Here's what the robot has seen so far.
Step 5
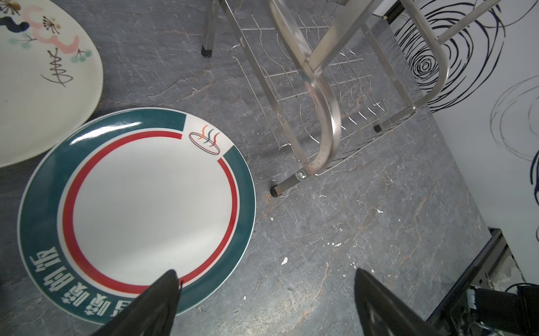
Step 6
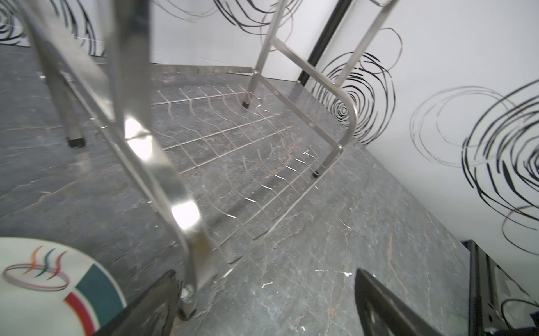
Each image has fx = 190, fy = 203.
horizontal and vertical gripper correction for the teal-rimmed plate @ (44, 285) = 16.9 cm to the left, 4.9 cm down
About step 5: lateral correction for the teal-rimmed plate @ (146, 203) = Left
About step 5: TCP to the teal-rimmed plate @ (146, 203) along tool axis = 10.9 cm
